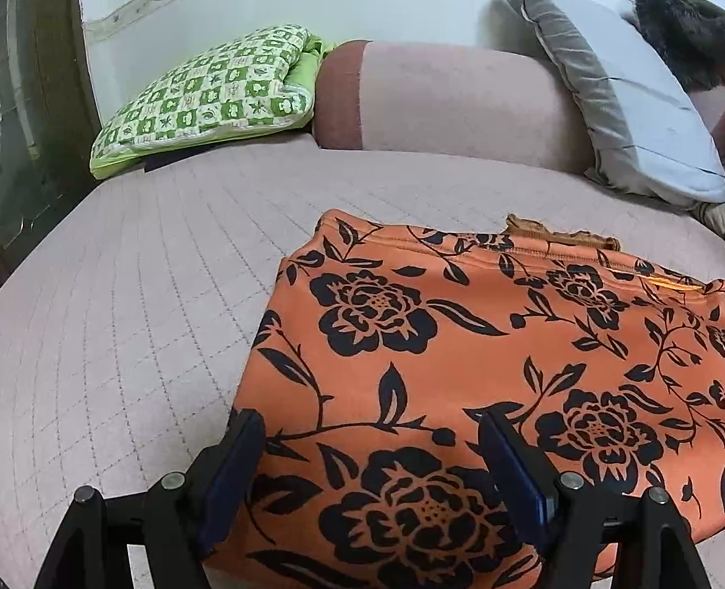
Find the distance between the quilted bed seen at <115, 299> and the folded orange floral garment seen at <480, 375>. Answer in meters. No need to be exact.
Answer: 0.31 meters
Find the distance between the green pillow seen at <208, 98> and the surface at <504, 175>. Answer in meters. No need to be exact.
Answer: 0.53 meters
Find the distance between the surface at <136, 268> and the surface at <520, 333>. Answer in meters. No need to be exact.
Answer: 0.35 meters
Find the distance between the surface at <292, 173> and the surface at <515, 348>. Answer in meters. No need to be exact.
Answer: 0.39 meters
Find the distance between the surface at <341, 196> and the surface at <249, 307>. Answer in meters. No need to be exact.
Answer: 0.20 meters
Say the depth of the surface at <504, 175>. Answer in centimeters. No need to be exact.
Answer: 47 centimeters
